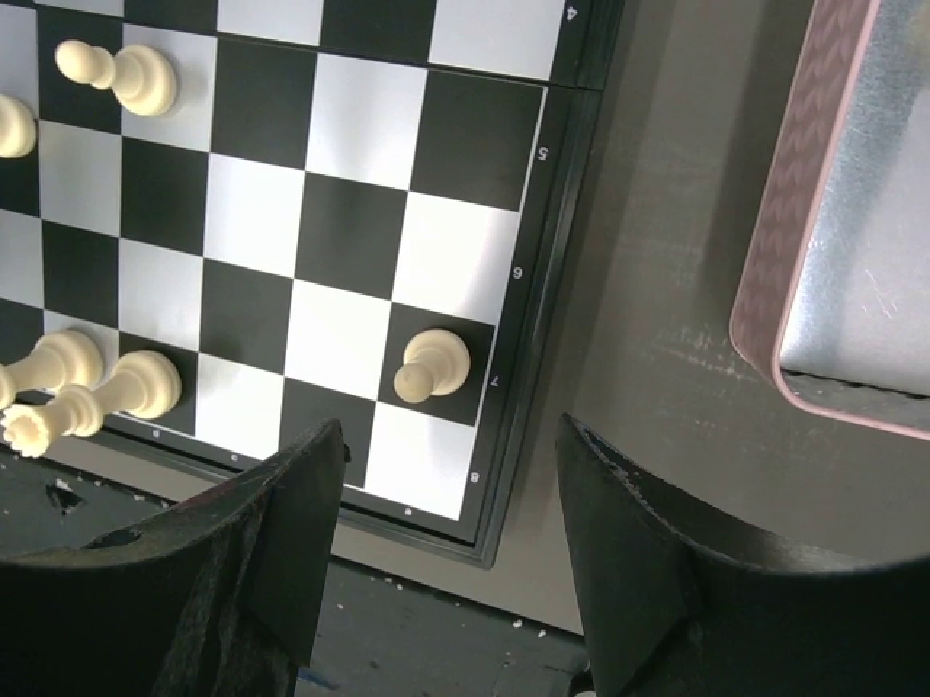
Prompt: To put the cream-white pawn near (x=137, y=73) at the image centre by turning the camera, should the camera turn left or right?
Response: left

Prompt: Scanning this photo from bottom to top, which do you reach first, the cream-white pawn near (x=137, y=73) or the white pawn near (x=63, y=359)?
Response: the white pawn

